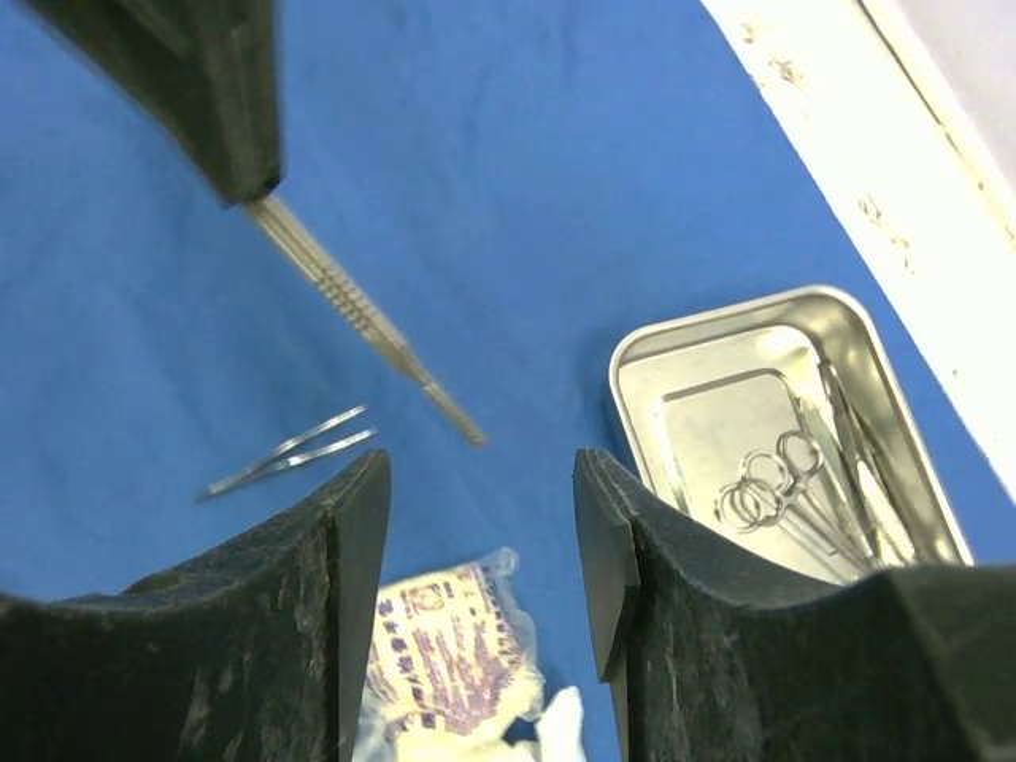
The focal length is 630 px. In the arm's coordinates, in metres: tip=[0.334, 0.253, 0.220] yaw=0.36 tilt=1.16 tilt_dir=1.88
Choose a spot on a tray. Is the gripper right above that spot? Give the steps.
Tray: pixel (710, 384)
Spot straight below the gripper: (448, 518)
Offset right in the picture ~ 0.155 m
Offset up in the picture ~ 0.079 m
Picture right, in the arm's axes = (cos(yaw), sin(yaw)) = (cos(0.36), sin(0.36)) = (0.936, 0.352)
Picture up, in the arm's axes = (-sin(yaw), cos(yaw)) = (-0.352, 0.936)
Move = offset right * picture right + offset up * picture up = 0.155 * (0.936, 0.352) + 0.079 * (-0.352, 0.936) = (0.117, 0.129) m
Target = tip + move = (0.334, 0.253) + (0.117, 0.129) = (0.451, 0.382) m
Distance to move = sqrt(0.117**2 + 0.129**2) = 0.174 m
Lined up (within 0.02 m)? 0.174 >= 0.02, so no
